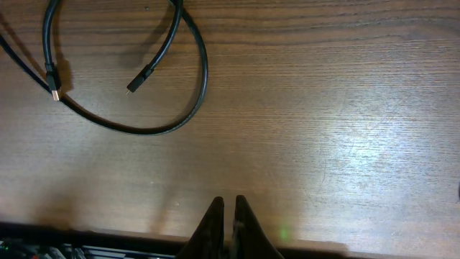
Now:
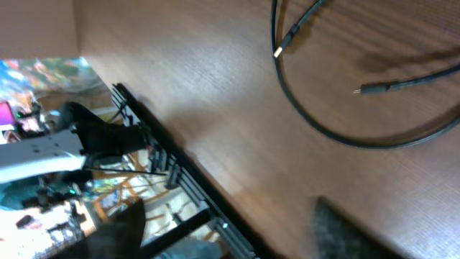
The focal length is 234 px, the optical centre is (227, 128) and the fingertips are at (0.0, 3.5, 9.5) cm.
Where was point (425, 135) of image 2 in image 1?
[202, 88]
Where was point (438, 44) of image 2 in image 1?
[152, 22]
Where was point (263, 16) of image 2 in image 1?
[15, 70]
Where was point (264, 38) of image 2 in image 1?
[38, 88]
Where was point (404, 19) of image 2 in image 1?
[117, 15]
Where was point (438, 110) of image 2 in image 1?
[193, 66]
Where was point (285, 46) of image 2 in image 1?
[57, 86]
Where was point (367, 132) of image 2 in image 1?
[173, 111]
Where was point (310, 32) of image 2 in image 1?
[67, 62]
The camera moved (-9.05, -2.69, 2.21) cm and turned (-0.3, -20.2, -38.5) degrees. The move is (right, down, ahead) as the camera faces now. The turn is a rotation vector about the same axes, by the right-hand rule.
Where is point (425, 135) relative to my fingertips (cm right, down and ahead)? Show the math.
Same point in image 1: (202, 88)
Lens distortion: small
Without the rotation = (202, 88) rotated by (0.3, 20.2, 38.5) degrees = (312, 106)
Disparity in x = 312 - 425 = -113 px
Pixels from centre = 312 - 227 = 85 px
Depth = (focal length * move right - pixels from centre * move ahead) / disparity = (234 * (-9.05) - 85 * 2.21) / (-113) = (-2117.7 - 187.85) / (-113) = -2305.55 / (-113) = 20.4 cm
Right of the camera ~ 17.5 cm
Down from the camera ~ 0.6 cm
From the fingertips = (right, down, depth) - fingertips = (17.5, 0.6, 20.4) - (0.0, 3.5, 9.5) = (17.5, -2.9, 10.9) cm
Between the fingers? no
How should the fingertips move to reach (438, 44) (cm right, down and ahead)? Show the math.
Same point in image 1: (152, 22)
Lens distortion: small
Without the rotation = (152, 22) rotated by (0.3, 20.2, 38.5) degrees = (313, 23)
Disparity in x = 313 - 438 = -125 px
Pixels from centre = 313 - 227 = 86 px
Depth = (focal length * move right - pixels from centre * move ahead) / disparity = (234 * (-9.05) - 86 * 2.21) / (-125) = (-2117.7 - 190.06) / (-125) = -2307.76 / (-125) = 18.5 cm
Right of the camera = (x - centre x) * depth / focal length = (438 - 227) * 18.5 / 234 = 16.7 cm
Down from the camera = (y - centre y) * depth / focal length = (44 - 128) * 18.5 / 234 = -6.6 cm
From the fingertips = (right, down, depth) - fingertips = (16.7, -6.6, 18.5) - (0.0, 3.5, 9.5) = (16.7, -10.1, 9.0) cm
Between the fingers? no
